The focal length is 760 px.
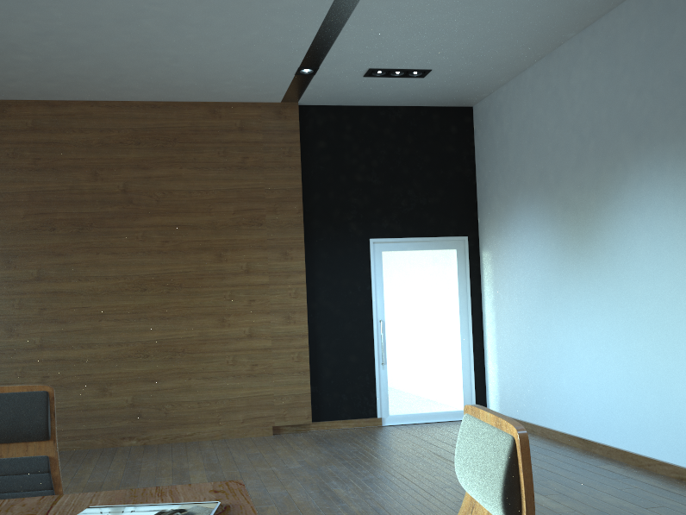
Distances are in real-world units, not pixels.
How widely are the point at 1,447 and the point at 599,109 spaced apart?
5568mm

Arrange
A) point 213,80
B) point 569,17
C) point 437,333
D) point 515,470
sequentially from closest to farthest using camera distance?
point 515,470 < point 569,17 < point 213,80 < point 437,333

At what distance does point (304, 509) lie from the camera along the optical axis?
16.9 feet

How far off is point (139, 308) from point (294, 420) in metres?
2.10

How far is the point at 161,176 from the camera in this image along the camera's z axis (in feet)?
27.2

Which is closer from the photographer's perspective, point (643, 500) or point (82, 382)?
point (643, 500)

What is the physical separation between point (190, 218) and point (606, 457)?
189 inches

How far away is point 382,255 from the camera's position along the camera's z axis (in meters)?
8.92

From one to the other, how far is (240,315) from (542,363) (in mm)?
3236

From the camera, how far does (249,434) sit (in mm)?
8261

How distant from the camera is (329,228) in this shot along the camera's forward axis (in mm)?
8781

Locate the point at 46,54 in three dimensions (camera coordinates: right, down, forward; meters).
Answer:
(-2.62, -1.79, 6.74)

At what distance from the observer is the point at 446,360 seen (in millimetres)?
9001

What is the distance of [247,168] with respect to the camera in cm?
852

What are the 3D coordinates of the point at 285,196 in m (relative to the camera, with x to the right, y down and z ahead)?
(-0.65, -0.68, 8.59)

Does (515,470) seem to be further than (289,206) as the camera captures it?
No

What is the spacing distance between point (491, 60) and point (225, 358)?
413cm

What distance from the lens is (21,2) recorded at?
18.5 ft

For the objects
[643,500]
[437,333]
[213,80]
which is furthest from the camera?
[437,333]

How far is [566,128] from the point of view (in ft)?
23.6

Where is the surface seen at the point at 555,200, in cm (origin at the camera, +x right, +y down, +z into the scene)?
(202, -54, 741)

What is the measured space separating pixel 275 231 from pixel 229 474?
3.03 m

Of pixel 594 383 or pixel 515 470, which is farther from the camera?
pixel 594 383
